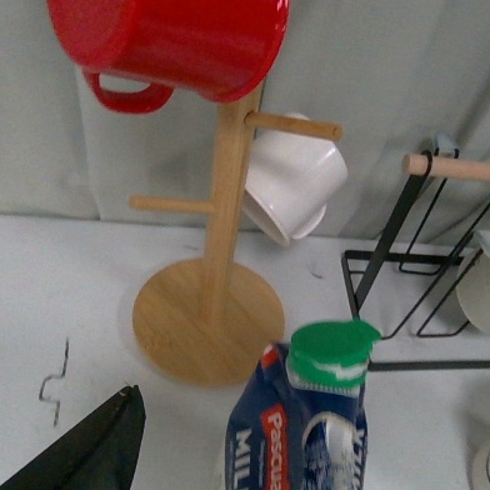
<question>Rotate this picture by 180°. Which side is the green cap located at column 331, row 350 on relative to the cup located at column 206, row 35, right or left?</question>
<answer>left</answer>
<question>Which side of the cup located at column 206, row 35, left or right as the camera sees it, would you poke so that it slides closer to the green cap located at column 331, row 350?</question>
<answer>left</answer>
